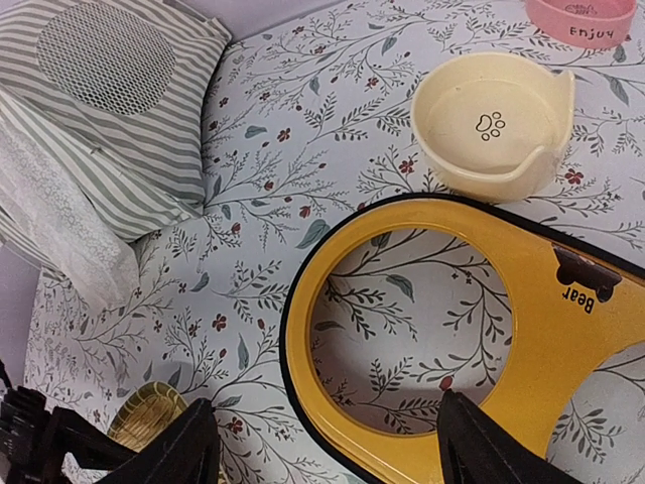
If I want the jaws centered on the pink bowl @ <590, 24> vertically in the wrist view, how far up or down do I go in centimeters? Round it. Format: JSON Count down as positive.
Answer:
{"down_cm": -18}
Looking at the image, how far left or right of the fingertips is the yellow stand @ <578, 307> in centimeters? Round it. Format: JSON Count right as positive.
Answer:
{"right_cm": 14}
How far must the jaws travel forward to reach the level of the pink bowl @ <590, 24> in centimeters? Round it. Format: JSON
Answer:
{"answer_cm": 20}
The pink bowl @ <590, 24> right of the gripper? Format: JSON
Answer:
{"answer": true}
